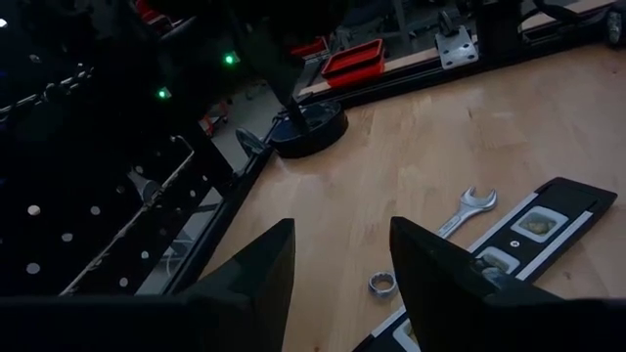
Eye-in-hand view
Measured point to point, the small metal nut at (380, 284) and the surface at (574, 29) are 44.0 centimetres apart.
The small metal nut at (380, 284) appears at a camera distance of 25.8 centimetres.
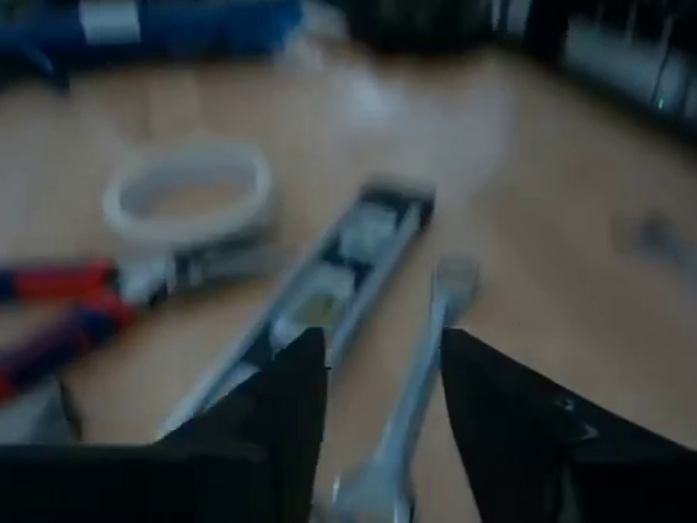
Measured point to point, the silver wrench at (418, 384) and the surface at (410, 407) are 1.2 centimetres apart.
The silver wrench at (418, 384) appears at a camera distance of 19.0 centimetres.
